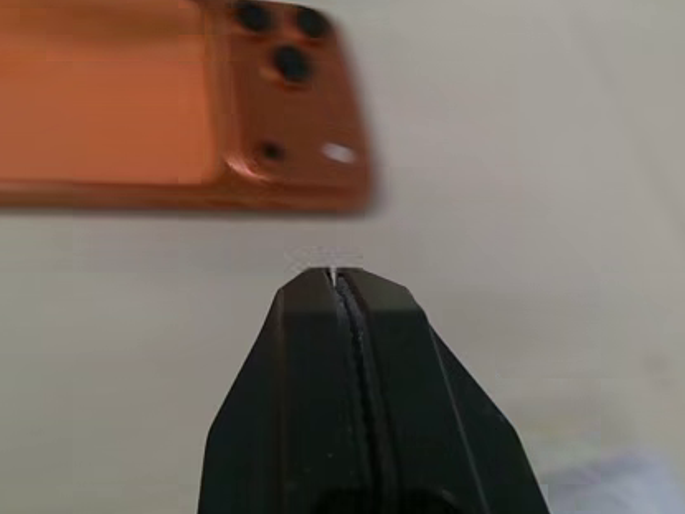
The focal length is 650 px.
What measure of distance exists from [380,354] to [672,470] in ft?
0.497

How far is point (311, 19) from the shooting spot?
0.693ft

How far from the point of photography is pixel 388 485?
0.194ft

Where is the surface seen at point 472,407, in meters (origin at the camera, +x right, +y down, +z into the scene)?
(0.013, 0.015, 0.068)

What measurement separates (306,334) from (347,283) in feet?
0.047

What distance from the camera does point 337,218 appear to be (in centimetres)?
19.3

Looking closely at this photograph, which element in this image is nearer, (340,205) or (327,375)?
(327,375)

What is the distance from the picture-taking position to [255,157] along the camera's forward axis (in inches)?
7.12

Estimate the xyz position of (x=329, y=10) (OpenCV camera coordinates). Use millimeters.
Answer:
(-5, -88, 232)

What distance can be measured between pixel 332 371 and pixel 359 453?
0.033 ft

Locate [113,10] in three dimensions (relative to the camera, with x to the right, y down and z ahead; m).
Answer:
(-0.069, -0.074, 0.189)

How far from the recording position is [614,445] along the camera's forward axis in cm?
18.4

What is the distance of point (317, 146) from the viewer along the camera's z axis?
19.1 cm

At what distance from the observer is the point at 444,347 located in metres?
0.075

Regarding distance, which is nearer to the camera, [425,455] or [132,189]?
[425,455]

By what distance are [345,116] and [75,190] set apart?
0.274 feet

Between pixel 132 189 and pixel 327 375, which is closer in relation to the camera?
pixel 327 375

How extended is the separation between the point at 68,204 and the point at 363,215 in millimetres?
84

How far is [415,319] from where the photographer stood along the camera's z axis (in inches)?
3.01

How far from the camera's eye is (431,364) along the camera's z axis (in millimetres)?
71
